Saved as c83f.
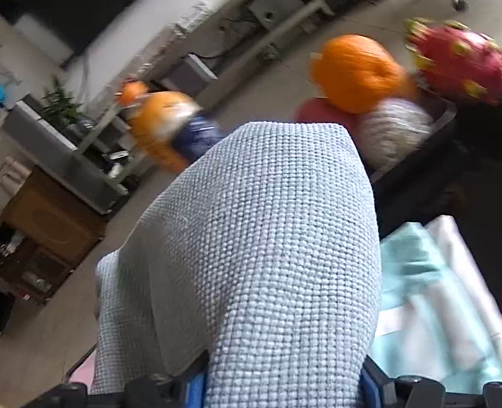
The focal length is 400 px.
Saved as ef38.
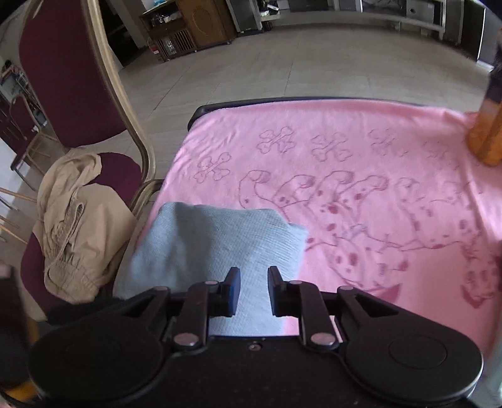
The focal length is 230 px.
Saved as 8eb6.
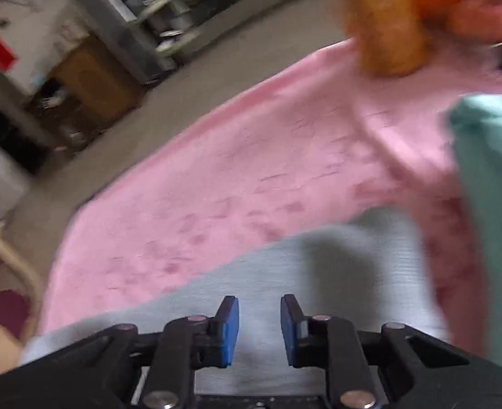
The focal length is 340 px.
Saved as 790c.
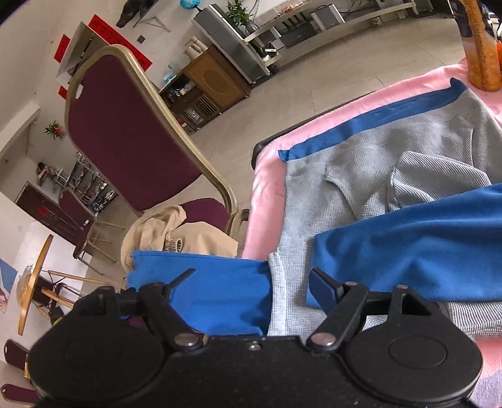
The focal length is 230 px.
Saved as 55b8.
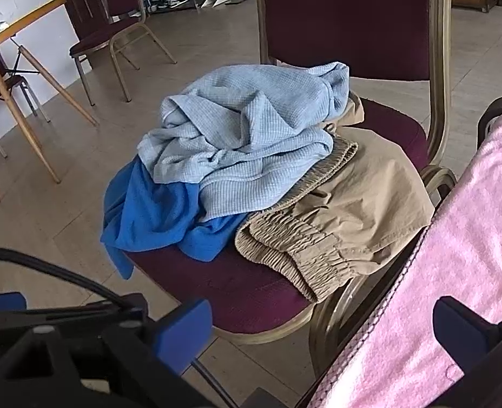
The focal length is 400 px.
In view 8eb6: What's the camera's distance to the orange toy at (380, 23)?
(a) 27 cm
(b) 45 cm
(a)
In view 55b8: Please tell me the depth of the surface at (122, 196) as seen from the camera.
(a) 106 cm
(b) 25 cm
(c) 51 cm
(c)
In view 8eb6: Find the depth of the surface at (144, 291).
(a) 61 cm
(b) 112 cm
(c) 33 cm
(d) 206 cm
(c)
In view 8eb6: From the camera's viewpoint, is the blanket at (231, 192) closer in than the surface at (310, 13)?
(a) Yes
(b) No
(a)
